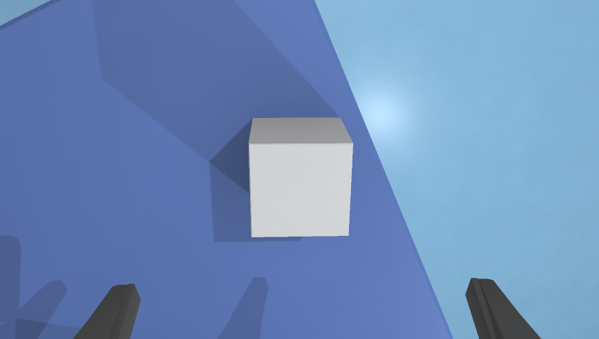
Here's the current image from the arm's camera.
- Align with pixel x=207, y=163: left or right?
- Left.
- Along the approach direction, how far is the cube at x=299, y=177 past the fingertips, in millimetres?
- Approx. 70 mm.
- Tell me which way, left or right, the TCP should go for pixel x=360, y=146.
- Right.
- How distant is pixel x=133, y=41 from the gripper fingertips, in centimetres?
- Approx. 14.1 cm.
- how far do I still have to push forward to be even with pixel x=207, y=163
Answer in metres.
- Approx. 0.104 m.
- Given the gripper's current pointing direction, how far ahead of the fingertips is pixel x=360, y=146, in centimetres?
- Approx. 10.9 cm.
